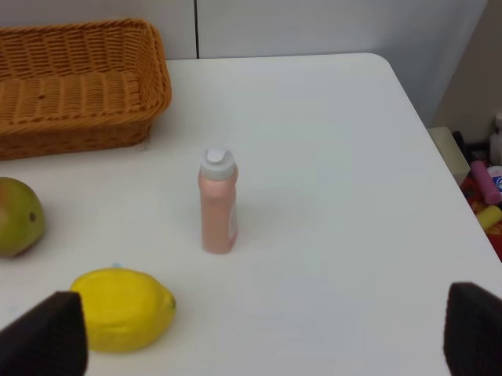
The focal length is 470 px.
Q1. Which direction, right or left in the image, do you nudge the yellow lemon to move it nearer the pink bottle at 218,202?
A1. right

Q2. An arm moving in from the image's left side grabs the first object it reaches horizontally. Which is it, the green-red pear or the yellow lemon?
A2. the green-red pear

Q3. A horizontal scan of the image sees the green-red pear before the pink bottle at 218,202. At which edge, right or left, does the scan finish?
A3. right

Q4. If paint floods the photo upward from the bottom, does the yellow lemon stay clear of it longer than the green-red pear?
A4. no

